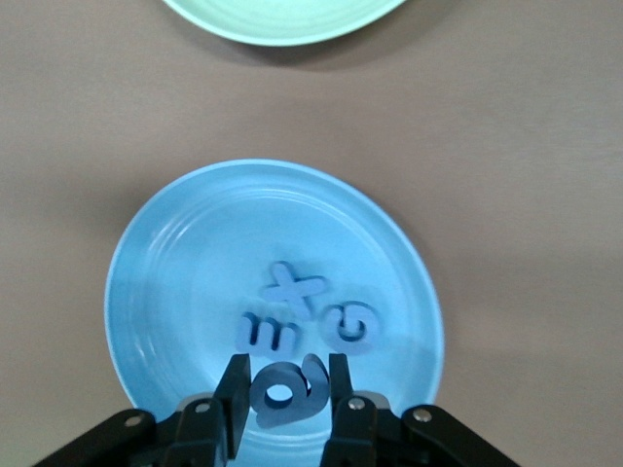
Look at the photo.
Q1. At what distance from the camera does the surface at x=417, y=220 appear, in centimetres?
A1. around 21cm

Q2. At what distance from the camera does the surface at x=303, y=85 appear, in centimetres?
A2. around 22cm

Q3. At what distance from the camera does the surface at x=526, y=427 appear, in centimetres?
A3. around 22cm

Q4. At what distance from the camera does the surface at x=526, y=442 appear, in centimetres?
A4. around 22cm

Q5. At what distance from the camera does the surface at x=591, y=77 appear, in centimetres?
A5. around 19cm

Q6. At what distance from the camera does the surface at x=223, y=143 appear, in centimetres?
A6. around 23cm

